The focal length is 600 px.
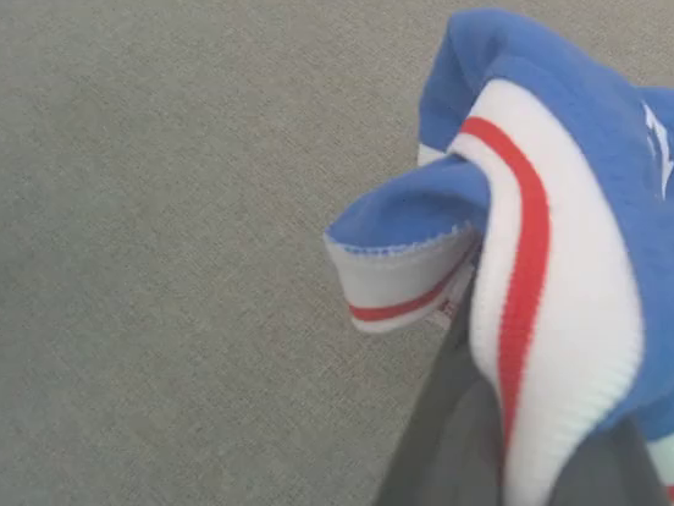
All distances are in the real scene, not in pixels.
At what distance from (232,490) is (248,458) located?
0.012 metres

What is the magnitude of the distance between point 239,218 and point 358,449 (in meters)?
0.123

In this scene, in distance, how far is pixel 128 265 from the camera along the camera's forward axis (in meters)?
0.309

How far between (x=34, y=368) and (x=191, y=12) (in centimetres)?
22.2

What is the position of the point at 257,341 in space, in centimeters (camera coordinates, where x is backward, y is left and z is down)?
(-27.7, 3.2, 3.7)

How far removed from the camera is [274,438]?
25.8cm

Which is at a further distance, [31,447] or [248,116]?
[248,116]

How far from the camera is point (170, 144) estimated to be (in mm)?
340

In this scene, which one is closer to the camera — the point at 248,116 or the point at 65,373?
the point at 65,373

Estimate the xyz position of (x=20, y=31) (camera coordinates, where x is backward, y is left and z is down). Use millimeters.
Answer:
(-413, 189, -136)

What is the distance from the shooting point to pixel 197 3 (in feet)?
1.313

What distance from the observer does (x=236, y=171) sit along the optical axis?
0.322m

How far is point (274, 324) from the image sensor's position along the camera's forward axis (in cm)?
27.9

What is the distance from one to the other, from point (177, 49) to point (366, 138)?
13.6 cm

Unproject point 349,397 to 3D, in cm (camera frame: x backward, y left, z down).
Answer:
(-25.6, -0.6, 5.8)

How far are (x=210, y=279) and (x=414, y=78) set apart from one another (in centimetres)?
15.0

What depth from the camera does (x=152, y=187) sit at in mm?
328

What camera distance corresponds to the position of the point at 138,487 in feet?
0.866

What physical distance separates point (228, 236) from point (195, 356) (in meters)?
0.057

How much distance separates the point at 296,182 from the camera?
312mm
